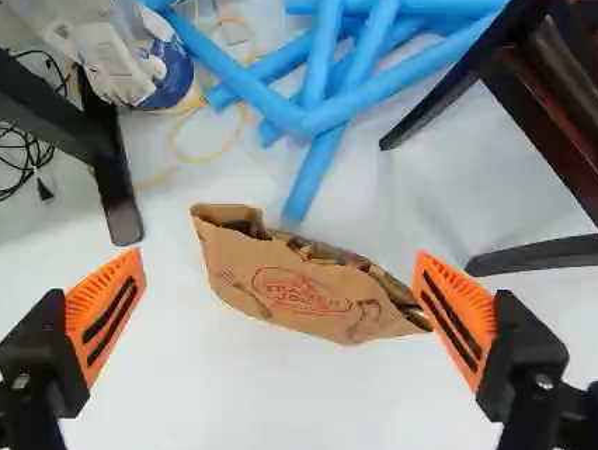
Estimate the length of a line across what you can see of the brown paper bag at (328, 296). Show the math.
Physical size ≈ 32.8 cm
Edge pixels: (199, 238), (409, 333)
Size in pixels = √((409 − 199)² + (333 − 238)²) = 230 px
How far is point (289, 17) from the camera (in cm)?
91.5
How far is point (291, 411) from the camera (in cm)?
69.6
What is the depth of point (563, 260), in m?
0.52
